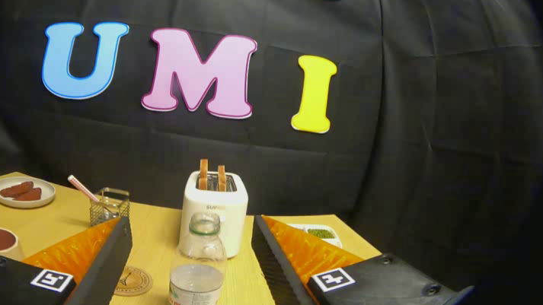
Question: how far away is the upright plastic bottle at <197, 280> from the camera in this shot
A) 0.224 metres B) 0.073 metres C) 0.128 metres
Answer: A) 0.224 metres

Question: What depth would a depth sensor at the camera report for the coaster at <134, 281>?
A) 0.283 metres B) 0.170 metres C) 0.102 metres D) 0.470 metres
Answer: A) 0.283 metres

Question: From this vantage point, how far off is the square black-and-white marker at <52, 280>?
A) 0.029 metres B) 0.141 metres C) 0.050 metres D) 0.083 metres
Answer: C) 0.050 metres

